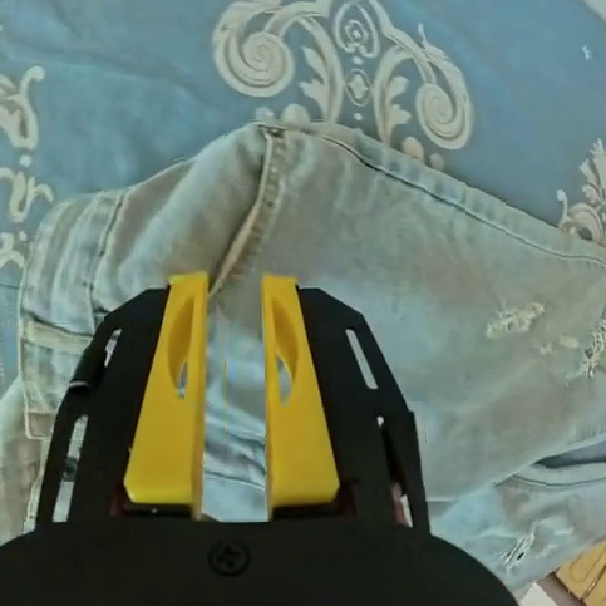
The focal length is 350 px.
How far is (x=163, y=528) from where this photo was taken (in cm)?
4.8

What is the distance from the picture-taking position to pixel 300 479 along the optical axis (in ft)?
0.219

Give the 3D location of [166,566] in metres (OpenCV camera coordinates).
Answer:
(-0.019, 0.042, 0.043)

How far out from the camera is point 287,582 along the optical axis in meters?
0.046

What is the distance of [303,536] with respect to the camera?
0.172 feet

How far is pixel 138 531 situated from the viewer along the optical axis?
0.153 feet

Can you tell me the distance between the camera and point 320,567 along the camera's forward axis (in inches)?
1.90

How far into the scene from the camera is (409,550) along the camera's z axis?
0.052m

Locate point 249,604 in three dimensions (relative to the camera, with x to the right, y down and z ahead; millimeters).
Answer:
(-6, 46, 42)

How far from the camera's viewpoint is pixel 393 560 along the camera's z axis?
0.051 m

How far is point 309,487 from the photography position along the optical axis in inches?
2.59

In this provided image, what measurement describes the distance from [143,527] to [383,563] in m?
0.041

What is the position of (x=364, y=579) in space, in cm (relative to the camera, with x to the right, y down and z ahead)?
(1.2, 4.5, 4.8)
